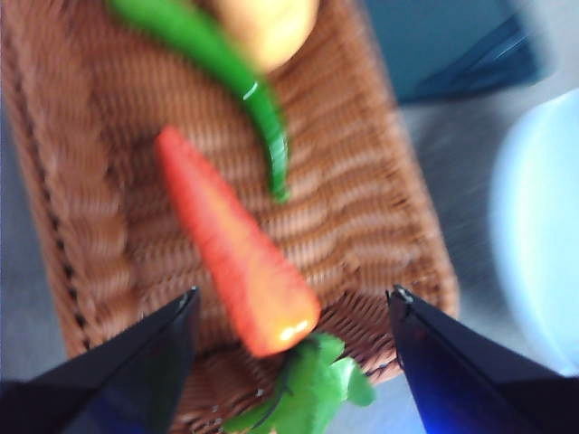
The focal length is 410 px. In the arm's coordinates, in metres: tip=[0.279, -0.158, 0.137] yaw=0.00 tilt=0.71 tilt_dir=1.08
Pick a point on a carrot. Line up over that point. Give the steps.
Carrot: pixel (231, 249)
Where the gripper would land: (244, 308)
Offset right in the picture: about -0.006 m
Offset up in the picture: about 0.028 m
Picture right, in the arm's axes = (cos(yaw), sin(yaw)) = (cos(0.00), sin(0.00)) = (1.000, 0.000)
Picture up, in the arm's axes = (-sin(yaw), cos(yaw)) = (0.000, 1.000)
Move = offset right * picture right + offset up * picture up = -0.006 * (1.000, 0.000) + 0.028 * (0.000, 1.000) = (-0.006, 0.028) m
New position = tip + move = (0.279, -0.158) + (-0.006, 0.028) = (0.273, -0.130) m
Distance to move = sqrt((-0.006)^2 + 0.028^2) = 0.029 m
Lined up before the move (within 0.02 m)? 0.029 >= 0.02, so no
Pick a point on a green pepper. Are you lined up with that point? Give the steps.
Green pepper: pixel (226, 77)
Where the gripper would land: (244, 308)
Offset right in the picture: about -0.008 m
Offset up in the picture: about 0.136 m
Picture right, in the arm's axes = (cos(yaw), sin(yaw)) = (cos(0.00), sin(0.00)) = (1.000, 0.000)
Picture up, in the arm's axes = (-sin(yaw), cos(yaw)) = (0.000, 1.000)
Move = offset right * picture right + offset up * picture up = -0.008 * (1.000, 0.000) + 0.136 * (0.000, 1.000) = (-0.008, 0.136) m
New position = tip + move = (0.279, -0.158) + (-0.008, 0.136) = (0.271, -0.022) m
Distance to move = sqrt((-0.008)^2 + 0.136^2) = 0.136 m
Lined up (within 0.02 m)? 0.136 >= 0.02, so no
